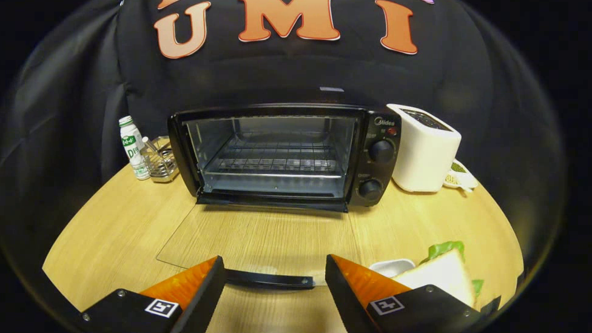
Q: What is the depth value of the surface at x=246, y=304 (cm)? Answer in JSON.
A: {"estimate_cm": 18.4}
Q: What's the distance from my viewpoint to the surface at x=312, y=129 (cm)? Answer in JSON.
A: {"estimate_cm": 48.6}
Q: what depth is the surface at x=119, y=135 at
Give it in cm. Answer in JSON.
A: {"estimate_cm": 68.2}
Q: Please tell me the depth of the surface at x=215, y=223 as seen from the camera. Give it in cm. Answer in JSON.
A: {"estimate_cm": 30.6}
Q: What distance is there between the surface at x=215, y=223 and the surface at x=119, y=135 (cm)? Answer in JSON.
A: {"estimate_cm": 87.2}
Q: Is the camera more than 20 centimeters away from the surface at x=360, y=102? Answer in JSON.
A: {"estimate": true}
